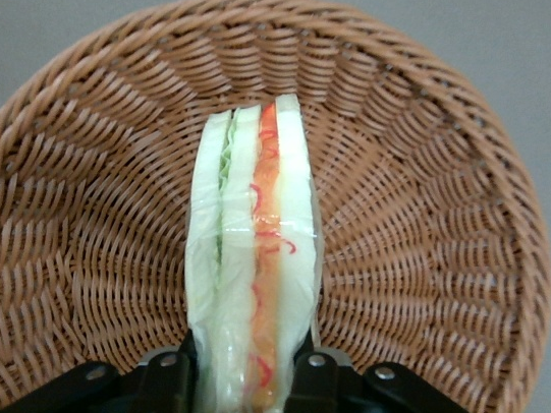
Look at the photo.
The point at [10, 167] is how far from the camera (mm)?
The point at [10, 167] sits about 188 millimetres away.
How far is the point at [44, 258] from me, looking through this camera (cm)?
It's roughly 22.0 centimetres from the lens.
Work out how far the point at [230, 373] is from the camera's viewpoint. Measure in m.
Maybe 0.125 metres.
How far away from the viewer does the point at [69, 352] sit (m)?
0.228 metres or so.
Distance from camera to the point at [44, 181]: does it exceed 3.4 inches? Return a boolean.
True
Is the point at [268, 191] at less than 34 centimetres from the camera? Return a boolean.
True
